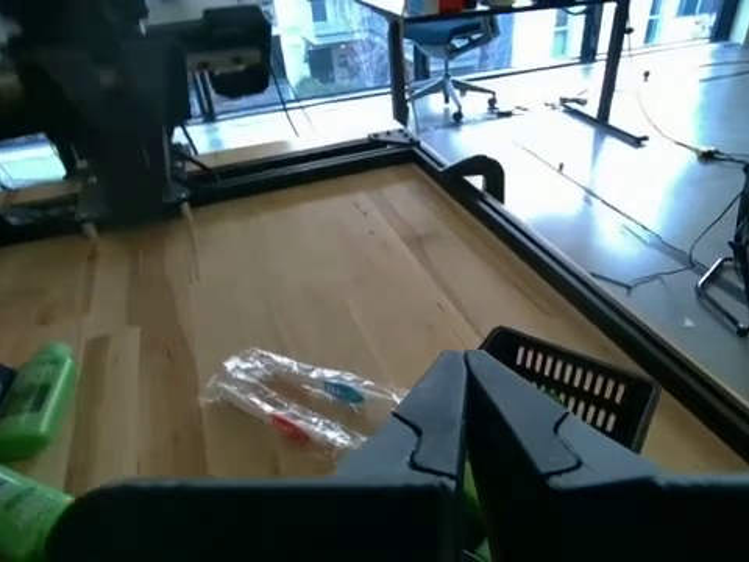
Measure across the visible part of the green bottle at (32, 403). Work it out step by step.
Physical span ≈ 4.2 cm
Opposite edges: (10, 392), (61, 418)
Span in the image = sqrt((61 - 10)^2 + (418 - 392)^2) = 57 px
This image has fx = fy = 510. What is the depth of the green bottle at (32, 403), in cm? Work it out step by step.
Distance from the camera = focal length * physical span / span in the image = 510 * 4.2 / 57 = 37.6 cm
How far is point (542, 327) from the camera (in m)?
0.43
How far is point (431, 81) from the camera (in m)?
3.55
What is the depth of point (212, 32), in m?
0.28
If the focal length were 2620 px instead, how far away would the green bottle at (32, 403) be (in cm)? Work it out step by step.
Distance from the camera = focal length * physical span / span in the image = 2620 * 4.2 / 57 = 193.1 cm
